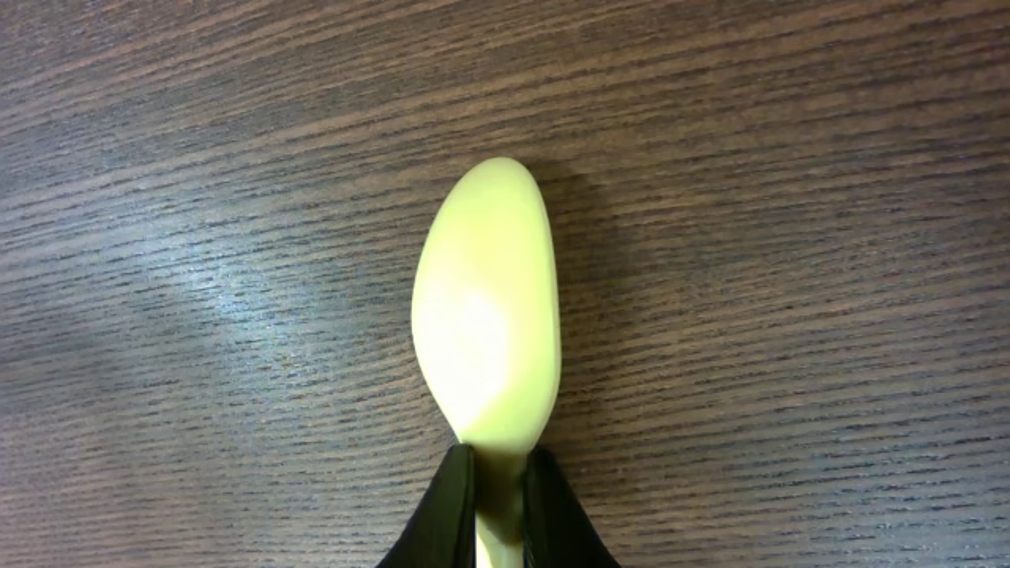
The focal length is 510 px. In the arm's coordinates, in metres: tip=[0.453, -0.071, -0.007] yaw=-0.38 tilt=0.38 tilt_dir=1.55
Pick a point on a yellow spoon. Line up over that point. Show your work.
Yellow spoon: pixel (485, 325)
Where the gripper would land: (499, 470)
Offset right in the picture ≈ -0.002 m
Offset up in the picture ≈ 0.028 m
Picture right, in the arm's axes = (cos(yaw), sin(yaw)) = (cos(-0.38), sin(-0.38)) = (0.929, -0.371)
Picture up, in the arm's axes = (-sin(yaw), cos(yaw)) = (0.371, 0.929)
Move = offset right × picture right + offset up × picture up = -0.002 × (0.929, -0.371) + 0.028 × (0.371, 0.929) = (0.009, 0.027) m
Goal = tip + move = (0.453, -0.071) + (0.009, 0.027) = (0.462, -0.044) m
Length of the move = √(0.009² + 0.027²) = 0.028 m
Lined up before the move (within 0.02 m)? 0.028 ≥ 0.02, so no
